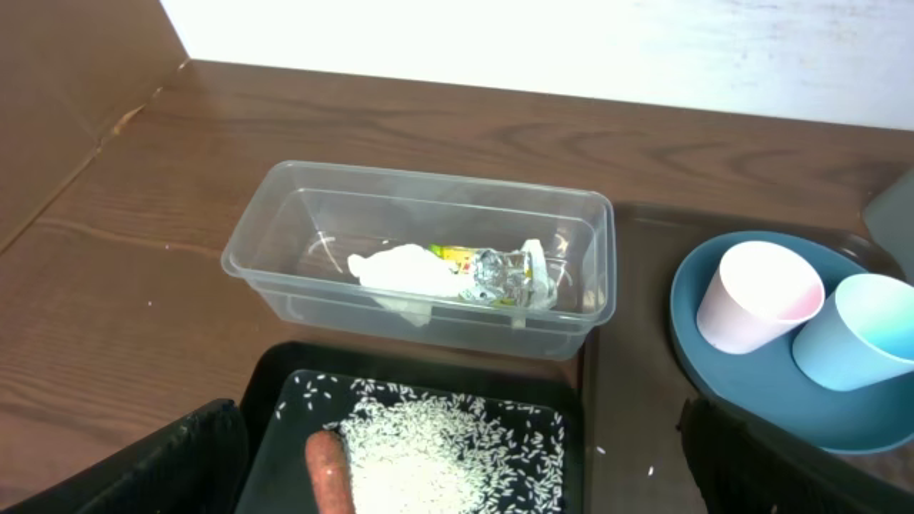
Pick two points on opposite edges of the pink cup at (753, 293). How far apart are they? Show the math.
True size ~ 7.4 cm
Opposite edges: (729, 250), (777, 336)
Apparent size = sqrt((777 - 729)**2 + (336 - 250)**2) = 98 px
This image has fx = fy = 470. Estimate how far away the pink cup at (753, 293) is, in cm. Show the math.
Depth = focal length * true size / apparent size = 470 * 7.4 / 98 = 35.5 cm
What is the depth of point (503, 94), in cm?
65.4
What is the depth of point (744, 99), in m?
0.60
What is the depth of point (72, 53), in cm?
55.9
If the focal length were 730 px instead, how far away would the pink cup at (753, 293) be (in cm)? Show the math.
Depth = focal length * true size / apparent size = 730 * 7.4 / 98 = 55.1 cm
